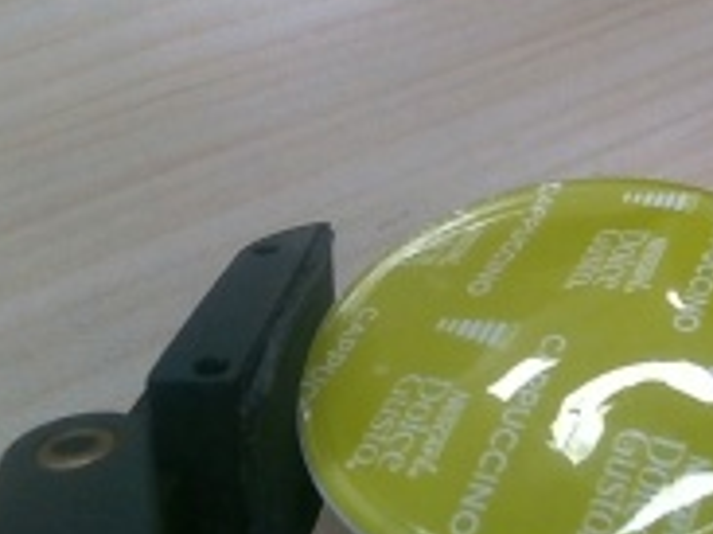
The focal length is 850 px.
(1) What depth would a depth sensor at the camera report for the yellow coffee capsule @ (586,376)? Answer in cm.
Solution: 7.3
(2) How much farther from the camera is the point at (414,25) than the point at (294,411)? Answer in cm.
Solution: 9.4
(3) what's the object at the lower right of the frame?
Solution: a Dolce Gusto cappuccino capsule
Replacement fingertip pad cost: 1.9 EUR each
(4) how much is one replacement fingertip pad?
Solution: 1.9 EUR
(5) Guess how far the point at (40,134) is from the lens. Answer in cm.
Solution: 16.1
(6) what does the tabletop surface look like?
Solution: It's a pale wood-look surface with faint streaky grain running across it.
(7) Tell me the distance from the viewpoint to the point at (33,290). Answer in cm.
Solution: 14.6
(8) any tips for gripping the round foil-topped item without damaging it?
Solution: Grip it gently by the rim and avoid pressing on the foil so it doesn't dent or puncture.
